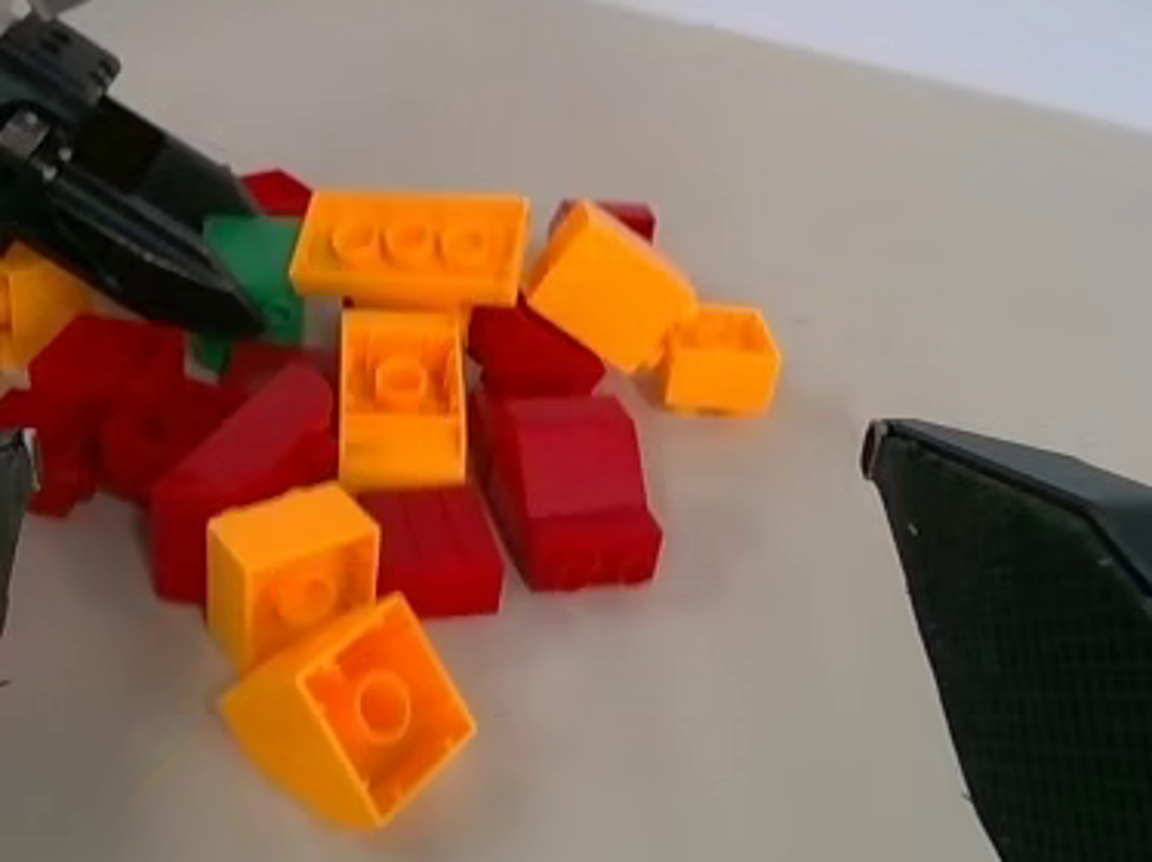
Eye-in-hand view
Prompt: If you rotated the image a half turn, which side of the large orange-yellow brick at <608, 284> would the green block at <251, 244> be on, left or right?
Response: Right.

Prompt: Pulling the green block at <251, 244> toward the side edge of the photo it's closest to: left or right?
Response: Left.

